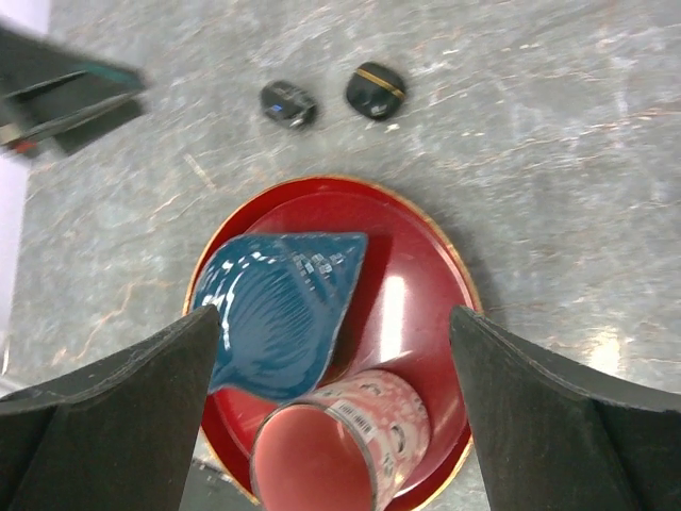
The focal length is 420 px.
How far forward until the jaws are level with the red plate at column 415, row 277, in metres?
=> 0.128
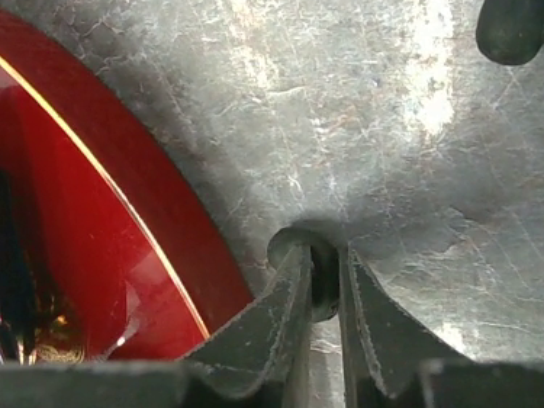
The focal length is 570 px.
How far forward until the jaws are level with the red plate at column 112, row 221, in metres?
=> 0.040
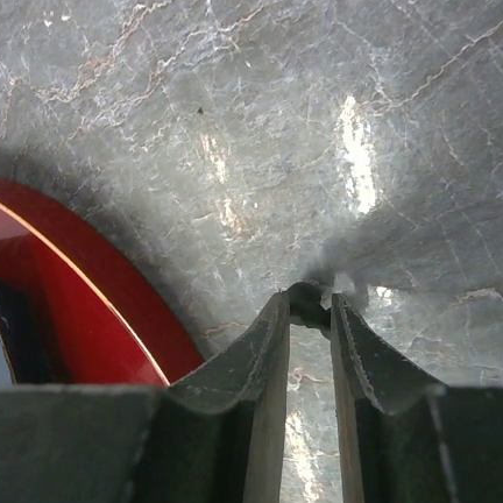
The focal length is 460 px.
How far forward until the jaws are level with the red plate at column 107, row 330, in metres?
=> 0.036
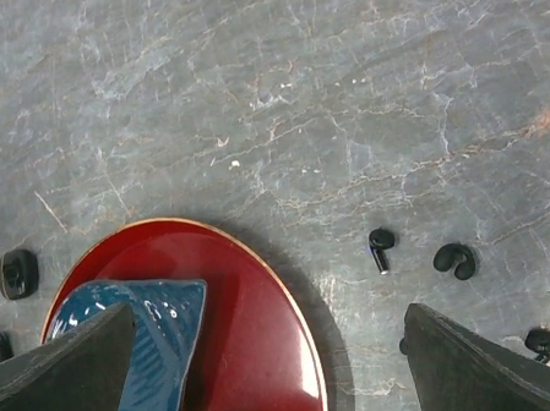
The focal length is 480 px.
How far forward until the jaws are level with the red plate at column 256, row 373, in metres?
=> 0.090
